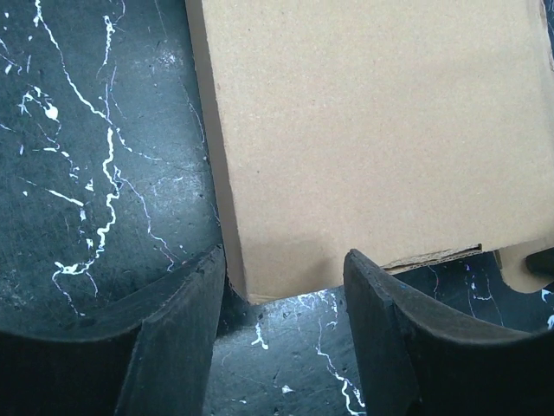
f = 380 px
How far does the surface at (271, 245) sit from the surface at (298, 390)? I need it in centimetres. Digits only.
11.1
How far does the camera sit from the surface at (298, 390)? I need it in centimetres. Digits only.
21.8
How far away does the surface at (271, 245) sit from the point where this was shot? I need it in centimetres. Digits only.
15.6
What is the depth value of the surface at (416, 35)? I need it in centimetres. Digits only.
18.3
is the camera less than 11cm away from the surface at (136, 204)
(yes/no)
No.
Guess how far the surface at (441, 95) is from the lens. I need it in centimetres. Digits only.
18.5
